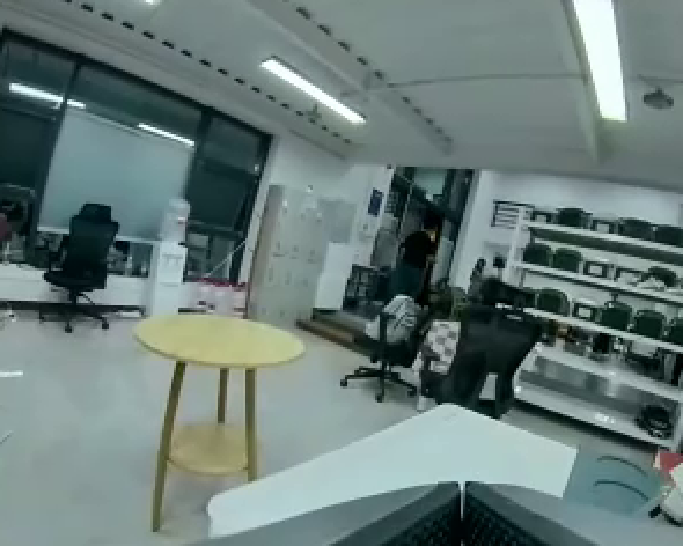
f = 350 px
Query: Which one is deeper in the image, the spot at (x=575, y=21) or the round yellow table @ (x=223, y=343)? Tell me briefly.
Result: Looks like the spot at (x=575, y=21).
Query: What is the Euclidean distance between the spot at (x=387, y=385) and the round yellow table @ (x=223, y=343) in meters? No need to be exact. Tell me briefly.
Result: That's roughly 2.2 metres.
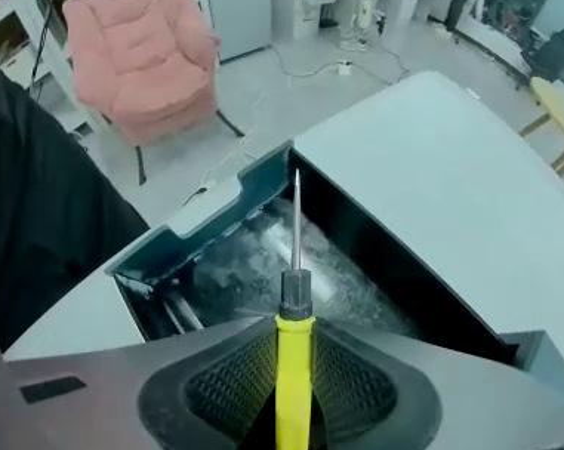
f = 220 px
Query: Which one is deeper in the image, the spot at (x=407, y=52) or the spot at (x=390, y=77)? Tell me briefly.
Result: Looks like the spot at (x=407, y=52).
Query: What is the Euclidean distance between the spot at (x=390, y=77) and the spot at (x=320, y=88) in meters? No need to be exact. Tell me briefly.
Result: That's roughly 0.7 metres.
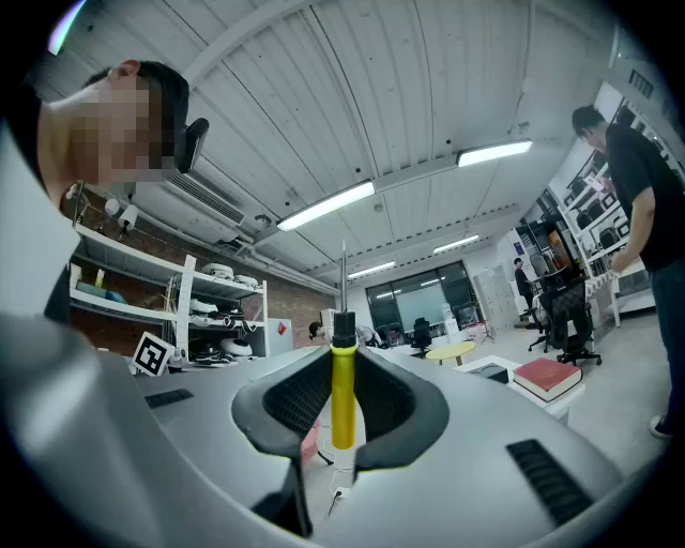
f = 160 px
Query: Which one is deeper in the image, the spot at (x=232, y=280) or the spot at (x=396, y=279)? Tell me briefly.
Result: Looks like the spot at (x=396, y=279).
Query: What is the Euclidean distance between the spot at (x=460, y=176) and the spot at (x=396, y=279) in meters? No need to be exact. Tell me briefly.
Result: That's roughly 3.9 metres.
